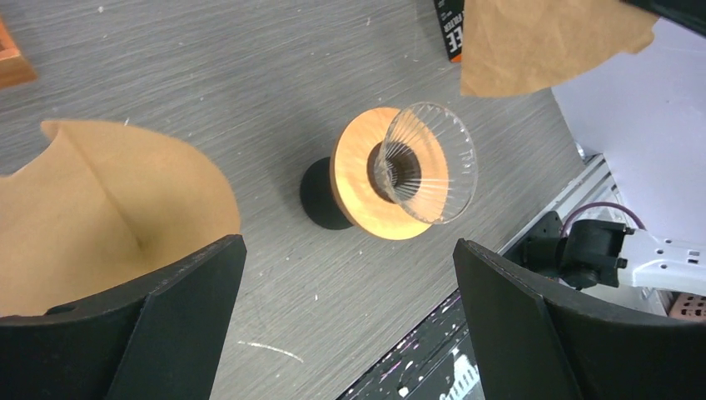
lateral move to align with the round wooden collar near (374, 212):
right: 21 millimetres
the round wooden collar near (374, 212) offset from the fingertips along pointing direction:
109 millimetres
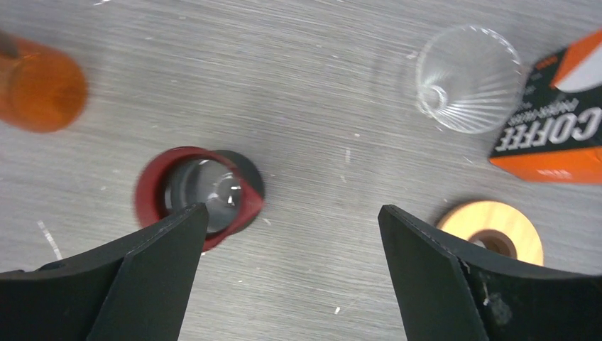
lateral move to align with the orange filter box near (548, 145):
right: 229 millimetres
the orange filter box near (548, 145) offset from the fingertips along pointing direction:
112 millimetres
